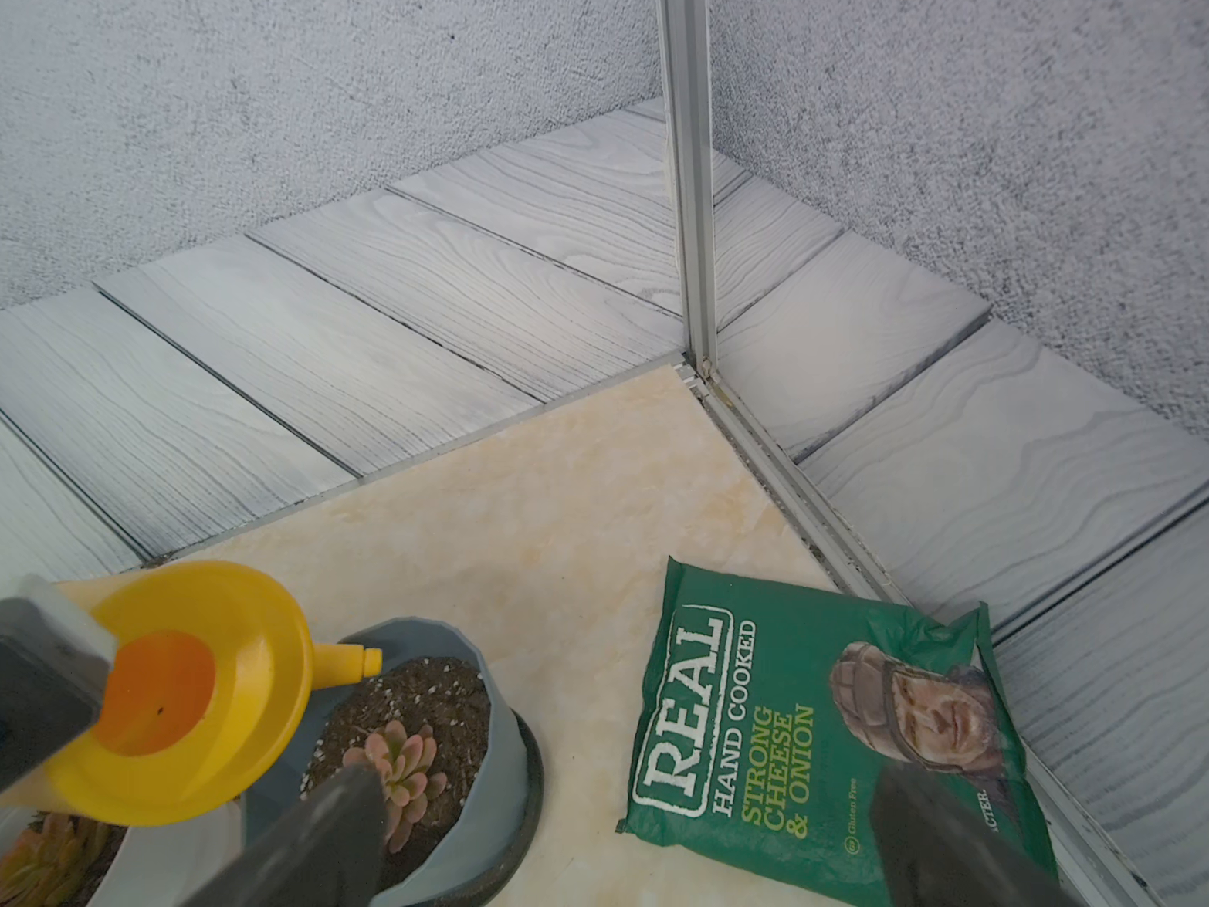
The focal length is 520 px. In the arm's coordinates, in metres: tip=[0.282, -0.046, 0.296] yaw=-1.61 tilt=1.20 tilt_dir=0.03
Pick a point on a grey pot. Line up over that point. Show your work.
Grey pot: at (498, 753)
Spot straight below the gripper: below the image
Gap right in the image ≈ -0.101 m
Gap up in the image ≈ 0.054 m
Image right, in the arm's axes = (cos(yaw), sin(yaw)) = (cos(-1.61), sin(-1.61)) = (-0.039, -0.999)
Image up, in the arm's axes = (-sin(yaw), cos(yaw)) = (0.999, -0.039)
Move = gap right * image right + gap up * image up = -0.101 * (-0.039, -0.999) + 0.054 * (0.999, -0.039) = (0.058, 0.099) m
Goal = tip + move = (0.282, -0.046) + (0.058, 0.099) = (0.340, 0.053) m
Length of the move = sqrt(0.058^2 + 0.099^2) = 0.115 m
Already lined up (within 0.02 m)? 0.115 >= 0.02, so no
